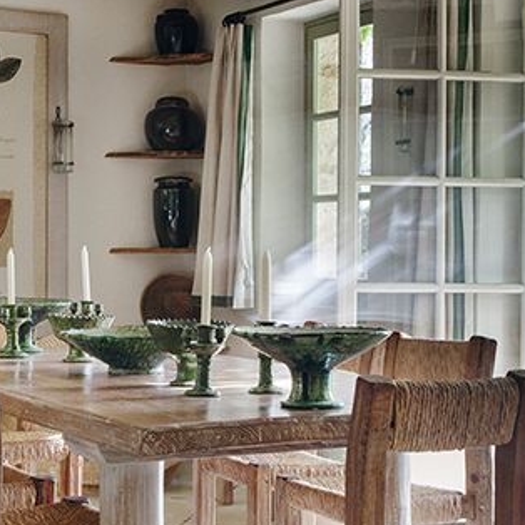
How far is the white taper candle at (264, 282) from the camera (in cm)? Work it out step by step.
Endpoints: (265, 249), (265, 324)
Physical size ≈ 16.8 cm
Size in pixels = 324 − 249 = 75 px
Focal length ≈ 1330 px
Depth = focal length × physical size / size in pixels = 1330 × 16.8 / 75 = 297.9 cm
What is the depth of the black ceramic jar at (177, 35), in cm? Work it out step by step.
Endpoints: (176, 7), (176, 56)
Physical size ≈ 25.9 cm
Size in pixels = 56 − 7 = 49 px
Depth = focal length × physical size / size in pixels = 1330 × 25.9 / 49 = 703.0 cm
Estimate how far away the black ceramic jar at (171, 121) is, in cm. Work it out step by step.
Endpoints: (144, 125), (204, 125)
Physical size ≈ 32.0 cm
Size in pixels = 204 − 144 = 60 px
Depth = focal length × physical size / size in pixels = 1330 × 32.0 / 60 = 709.3 cm
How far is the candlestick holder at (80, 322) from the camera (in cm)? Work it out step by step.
Endpoints: (48, 320), (112, 320)
Physical size ≈ 17.4 cm
Size in pixels = 112 − 48 = 64 px
Depth = focal length × physical size / size in pixels = 1330 × 17.4 / 64 = 361.6 cm
